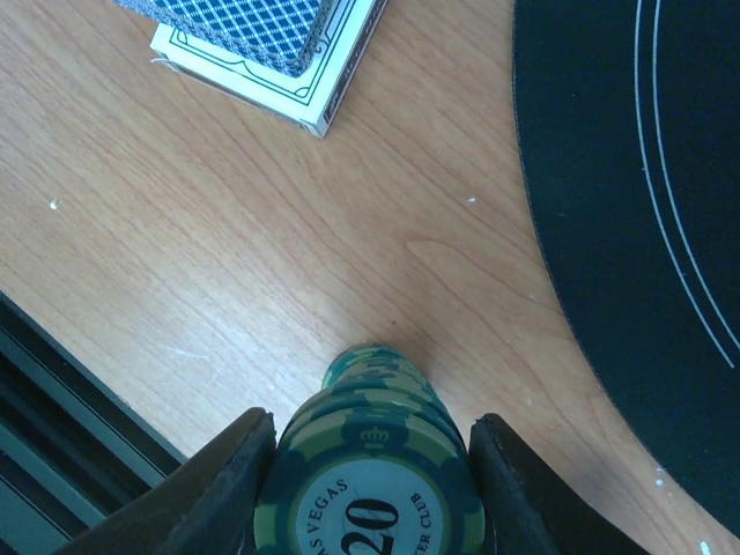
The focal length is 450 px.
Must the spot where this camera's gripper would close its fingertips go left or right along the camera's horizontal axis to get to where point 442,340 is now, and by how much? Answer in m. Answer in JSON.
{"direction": "right", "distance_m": 0.027}

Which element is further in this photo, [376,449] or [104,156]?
[104,156]

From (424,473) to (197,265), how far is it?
0.134 meters

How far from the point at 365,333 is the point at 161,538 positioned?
133 millimetres

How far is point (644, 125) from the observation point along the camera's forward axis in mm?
169

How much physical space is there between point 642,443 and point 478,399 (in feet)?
0.221

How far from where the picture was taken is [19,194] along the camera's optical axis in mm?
179

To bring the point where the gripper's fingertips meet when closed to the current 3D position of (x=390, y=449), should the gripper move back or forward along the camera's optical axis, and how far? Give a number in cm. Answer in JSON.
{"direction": "back", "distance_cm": 2.0}

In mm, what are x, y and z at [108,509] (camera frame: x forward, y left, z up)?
(190, 111, -99)

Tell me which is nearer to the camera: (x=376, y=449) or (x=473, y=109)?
(x=376, y=449)

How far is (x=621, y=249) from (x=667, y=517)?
111 mm

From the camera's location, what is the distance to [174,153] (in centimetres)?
17.6

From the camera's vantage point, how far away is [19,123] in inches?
6.96

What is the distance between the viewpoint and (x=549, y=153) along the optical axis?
6.74 inches

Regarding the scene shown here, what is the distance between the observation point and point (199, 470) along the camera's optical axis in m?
0.062

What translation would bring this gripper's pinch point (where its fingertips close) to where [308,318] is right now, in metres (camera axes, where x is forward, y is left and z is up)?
(0.084, 0.026, 0.017)

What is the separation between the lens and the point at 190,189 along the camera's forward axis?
177mm

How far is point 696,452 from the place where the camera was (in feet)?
0.582

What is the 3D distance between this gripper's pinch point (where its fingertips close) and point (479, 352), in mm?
93

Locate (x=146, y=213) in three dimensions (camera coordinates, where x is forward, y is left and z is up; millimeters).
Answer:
(178, 89, 25)

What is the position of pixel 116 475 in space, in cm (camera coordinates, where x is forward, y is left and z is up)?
(19.1, 10.9, -8.5)

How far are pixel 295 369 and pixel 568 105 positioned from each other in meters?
0.146

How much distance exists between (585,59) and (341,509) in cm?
17.5

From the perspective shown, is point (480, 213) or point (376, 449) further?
point (480, 213)

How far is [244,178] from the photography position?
176 mm
